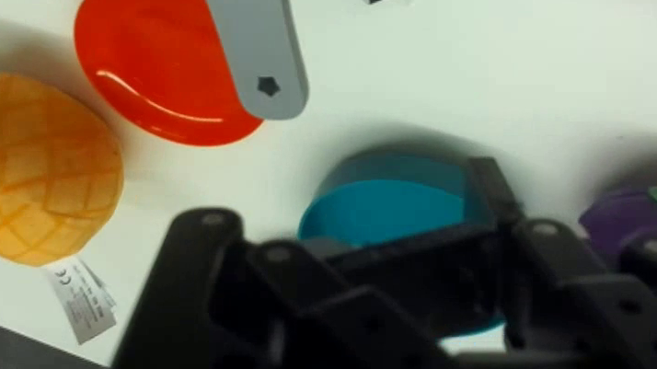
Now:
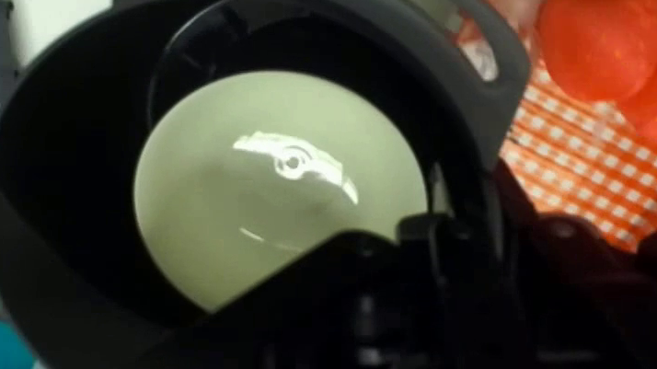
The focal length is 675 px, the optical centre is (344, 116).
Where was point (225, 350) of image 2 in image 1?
on the gripper
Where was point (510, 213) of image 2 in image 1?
on the gripper
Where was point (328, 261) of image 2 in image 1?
on the gripper
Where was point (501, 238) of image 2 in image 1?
on the gripper
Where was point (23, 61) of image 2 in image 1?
out of view
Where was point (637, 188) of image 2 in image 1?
out of view
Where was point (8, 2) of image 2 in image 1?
out of view
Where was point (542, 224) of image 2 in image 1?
on the gripper
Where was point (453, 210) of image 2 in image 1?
on the gripper
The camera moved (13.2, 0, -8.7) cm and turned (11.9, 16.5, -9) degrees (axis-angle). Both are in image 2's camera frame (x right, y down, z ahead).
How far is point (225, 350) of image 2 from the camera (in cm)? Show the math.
Same point in image 1: it moves with the camera, so can't triangulate
Estimated depth ≈ 9.5 cm
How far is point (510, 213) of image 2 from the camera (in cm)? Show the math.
Same point in image 1: it moves with the camera, so can't triangulate
Estimated depth ≈ 13.8 cm
